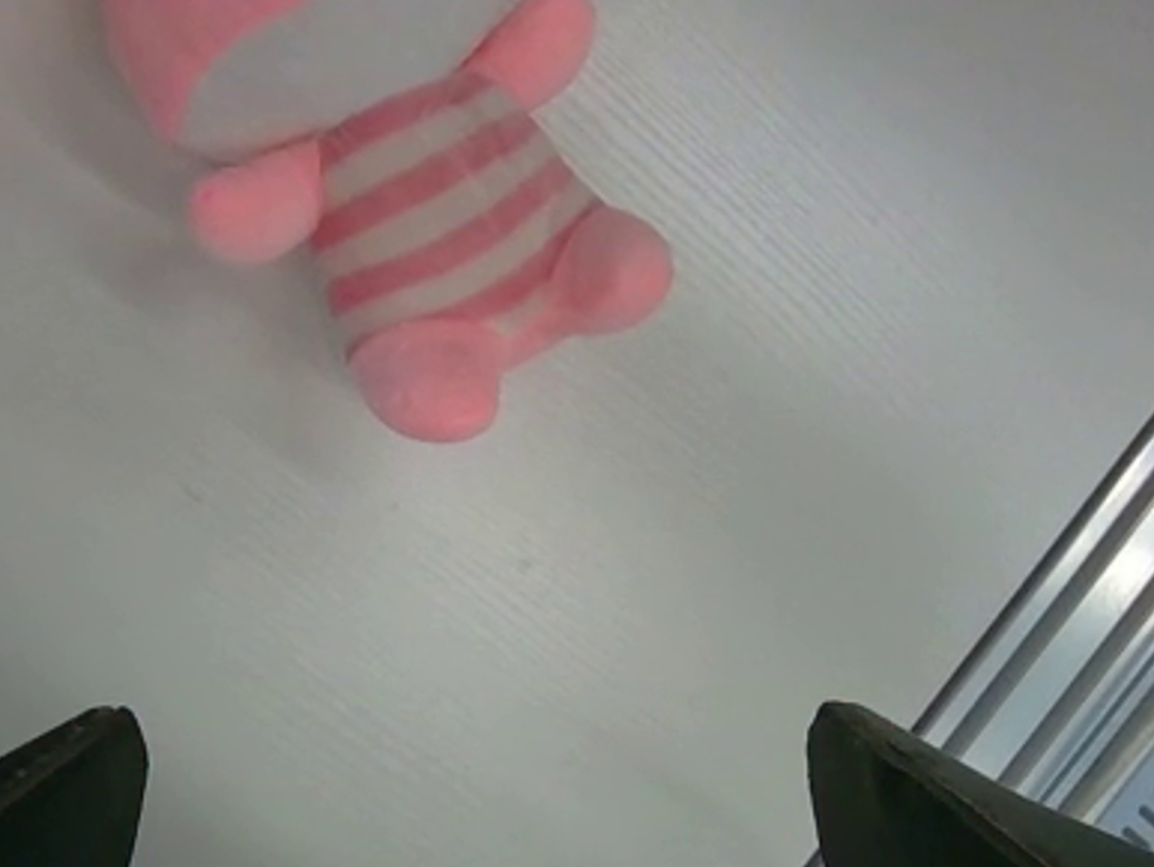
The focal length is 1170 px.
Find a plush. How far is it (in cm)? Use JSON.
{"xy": [324, 34], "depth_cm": 29.5}
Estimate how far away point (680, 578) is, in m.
0.424
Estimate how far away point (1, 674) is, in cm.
38.6
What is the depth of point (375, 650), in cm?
40.7
